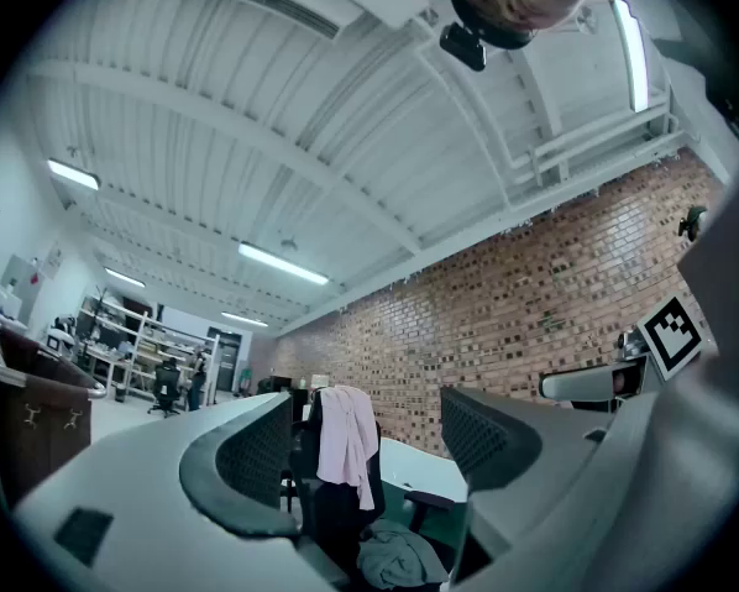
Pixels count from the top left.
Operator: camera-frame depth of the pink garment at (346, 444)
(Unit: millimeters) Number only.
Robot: 670
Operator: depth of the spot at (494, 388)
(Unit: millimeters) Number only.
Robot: 1194
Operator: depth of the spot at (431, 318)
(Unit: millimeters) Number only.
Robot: 1808
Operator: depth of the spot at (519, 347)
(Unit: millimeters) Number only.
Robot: 1155
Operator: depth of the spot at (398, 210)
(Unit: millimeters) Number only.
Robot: 2048
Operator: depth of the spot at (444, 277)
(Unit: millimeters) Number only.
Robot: 1832
